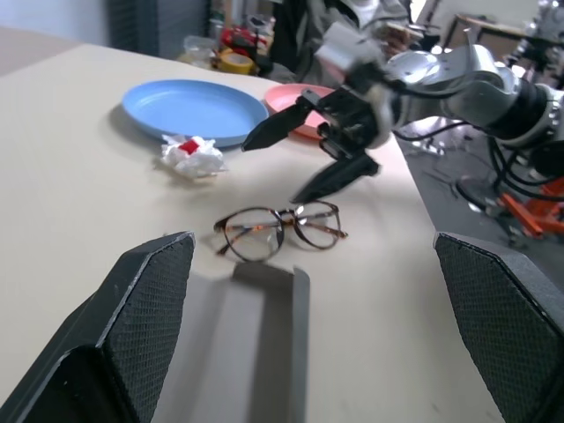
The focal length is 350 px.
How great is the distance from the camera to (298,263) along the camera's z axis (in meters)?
0.297

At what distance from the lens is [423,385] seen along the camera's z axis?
0.745 ft

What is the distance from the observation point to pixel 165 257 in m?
0.082

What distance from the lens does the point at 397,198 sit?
41.3cm

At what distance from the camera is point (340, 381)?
0.721 feet

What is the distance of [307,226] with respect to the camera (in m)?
0.338

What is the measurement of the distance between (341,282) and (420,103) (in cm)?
19.2

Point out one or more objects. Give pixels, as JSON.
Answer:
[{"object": "glasses", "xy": [278, 227]}]

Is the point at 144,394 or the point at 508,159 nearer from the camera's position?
the point at 144,394

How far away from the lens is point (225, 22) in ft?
4.736

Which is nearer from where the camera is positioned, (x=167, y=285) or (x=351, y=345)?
(x=167, y=285)

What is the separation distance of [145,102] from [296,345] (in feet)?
1.413

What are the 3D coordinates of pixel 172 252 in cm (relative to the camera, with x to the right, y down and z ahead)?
(-2.8, 1.0, 8.7)

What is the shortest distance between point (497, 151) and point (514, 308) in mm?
411

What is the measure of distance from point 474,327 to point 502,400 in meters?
0.016

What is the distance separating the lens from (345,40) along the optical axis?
292 millimetres

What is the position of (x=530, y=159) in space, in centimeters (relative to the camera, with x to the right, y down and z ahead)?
(26.8, -5.8, 37.3)
